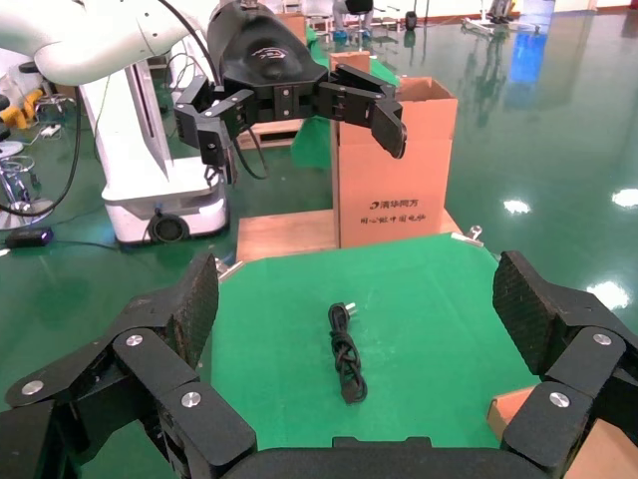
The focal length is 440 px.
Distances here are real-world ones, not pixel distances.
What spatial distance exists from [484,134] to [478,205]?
100.0 centimetres

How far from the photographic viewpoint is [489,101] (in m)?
3.68

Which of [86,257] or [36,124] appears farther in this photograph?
[36,124]

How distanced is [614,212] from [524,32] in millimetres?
4375

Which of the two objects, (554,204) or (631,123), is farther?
(631,123)

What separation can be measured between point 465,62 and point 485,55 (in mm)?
360

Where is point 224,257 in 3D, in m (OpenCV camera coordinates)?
(-0.476, 0.095, 2.222)

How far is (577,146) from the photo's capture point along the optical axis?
2901mm

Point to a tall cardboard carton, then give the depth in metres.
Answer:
(394, 170), 1.658 metres

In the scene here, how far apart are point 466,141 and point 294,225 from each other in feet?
4.91

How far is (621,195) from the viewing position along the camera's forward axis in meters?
2.38

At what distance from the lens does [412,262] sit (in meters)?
0.96

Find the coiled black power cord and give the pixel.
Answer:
(345, 349)

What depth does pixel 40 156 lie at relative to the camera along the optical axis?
3.50m

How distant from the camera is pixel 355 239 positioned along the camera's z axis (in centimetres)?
181.9

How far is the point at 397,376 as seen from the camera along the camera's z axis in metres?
0.70

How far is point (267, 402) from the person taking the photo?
2.224 feet

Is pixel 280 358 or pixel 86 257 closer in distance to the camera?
pixel 280 358

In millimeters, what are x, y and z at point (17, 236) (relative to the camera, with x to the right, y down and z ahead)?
(-1643, -18, 2399)
